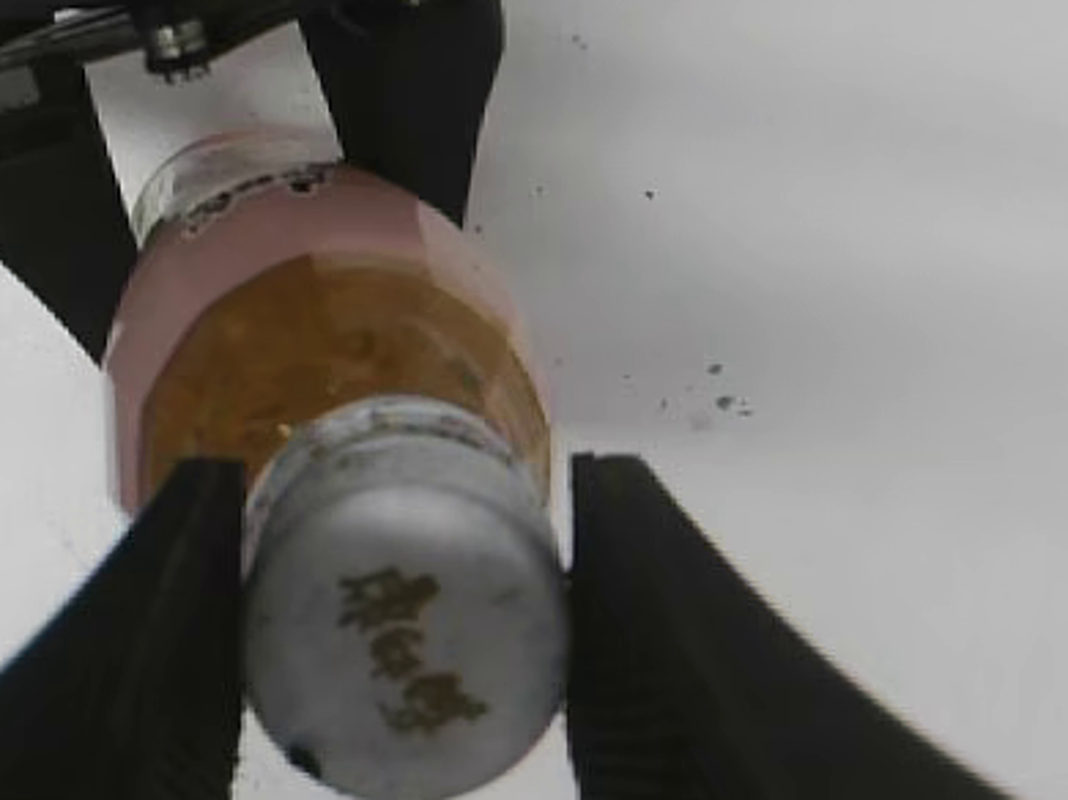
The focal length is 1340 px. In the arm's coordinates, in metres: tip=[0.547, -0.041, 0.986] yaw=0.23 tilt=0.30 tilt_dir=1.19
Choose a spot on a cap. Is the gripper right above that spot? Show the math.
Cap: pixel (403, 634)
Spot straight below the gripper: (412, 562)
Error right in the image ≈ -0.003 m
Error up in the image ≈ -0.002 m
Image right, in the arm's axes = (cos(yaw), sin(yaw)) = (cos(0.23), sin(0.23)) = (0.974, 0.228)
Image up, in the arm's axes = (-sin(yaw), cos(yaw)) = (-0.228, 0.974)
Move = error right × image right + error up × image up = -0.003 × (0.974, 0.228) + (-0.002) × (-0.228, 0.974) = (-0.002, -0.003) m
New position = tip + move = (0.547, -0.041) + (-0.002, -0.003) = (0.545, -0.044) m
Distance to move = √((-0.002)² + (-0.003)²) = 0.004 m
Lined up (within 0.02 m)? 0.004 < 0.02, so yes
